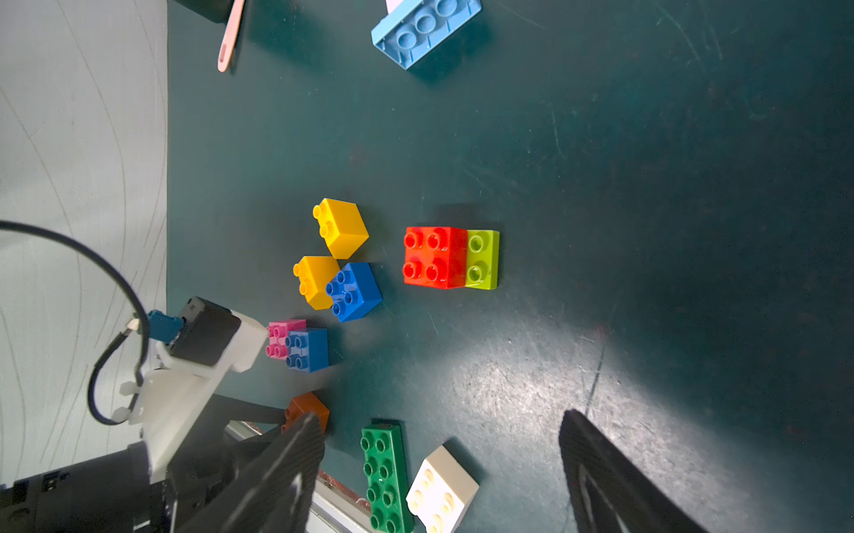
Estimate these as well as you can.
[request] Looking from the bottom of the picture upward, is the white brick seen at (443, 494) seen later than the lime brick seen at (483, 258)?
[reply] no
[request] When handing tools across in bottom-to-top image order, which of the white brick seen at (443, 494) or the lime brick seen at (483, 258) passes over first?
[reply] the white brick
